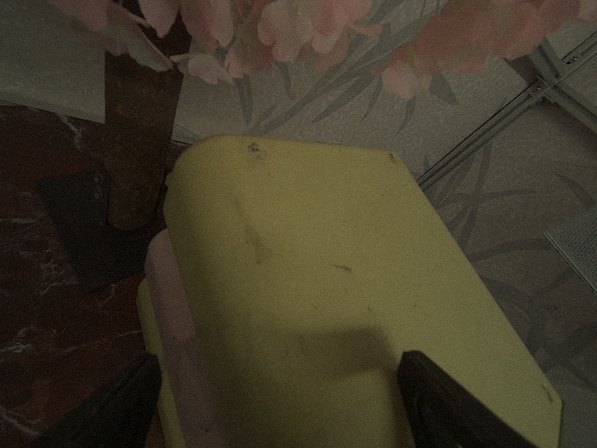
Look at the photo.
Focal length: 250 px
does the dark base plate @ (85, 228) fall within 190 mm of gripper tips No.
